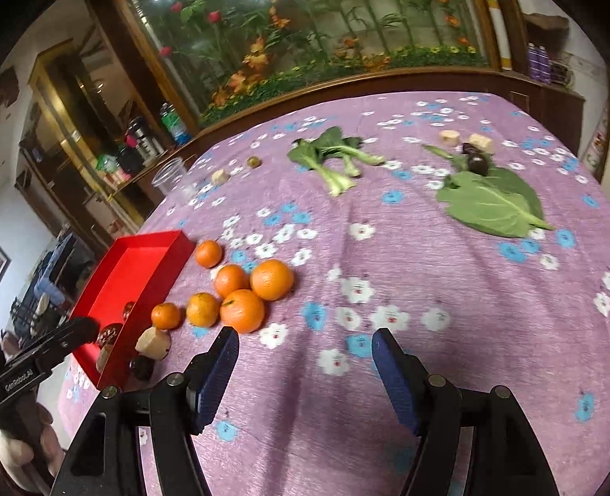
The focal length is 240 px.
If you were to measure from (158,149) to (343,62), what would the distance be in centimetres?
139.2

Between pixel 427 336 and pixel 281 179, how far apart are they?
0.958 feet

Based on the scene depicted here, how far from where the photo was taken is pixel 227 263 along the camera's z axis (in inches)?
10.44

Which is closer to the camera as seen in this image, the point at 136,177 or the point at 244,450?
the point at 244,450

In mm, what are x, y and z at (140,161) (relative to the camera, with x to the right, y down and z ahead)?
(-1202, -661, 1410)

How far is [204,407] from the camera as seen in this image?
0.062 m

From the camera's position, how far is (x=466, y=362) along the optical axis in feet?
0.379

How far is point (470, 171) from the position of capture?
0.721ft

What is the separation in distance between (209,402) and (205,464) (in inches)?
4.93

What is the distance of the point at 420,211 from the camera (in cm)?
21.4

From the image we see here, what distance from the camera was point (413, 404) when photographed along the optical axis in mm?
59

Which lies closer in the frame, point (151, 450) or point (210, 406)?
point (210, 406)

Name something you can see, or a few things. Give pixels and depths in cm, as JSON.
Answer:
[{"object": "dark fruit", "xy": [477, 162], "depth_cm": 21.0}, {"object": "red tray", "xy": [148, 255], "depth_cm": 35.3}, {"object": "big green leaf", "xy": [490, 203], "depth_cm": 17.7}]

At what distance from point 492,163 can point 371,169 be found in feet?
0.520

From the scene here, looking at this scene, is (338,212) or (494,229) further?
(338,212)

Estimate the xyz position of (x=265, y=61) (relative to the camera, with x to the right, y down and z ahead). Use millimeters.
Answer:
(-204, -987, 990)

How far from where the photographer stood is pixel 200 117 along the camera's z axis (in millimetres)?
1295

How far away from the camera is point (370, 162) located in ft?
0.966
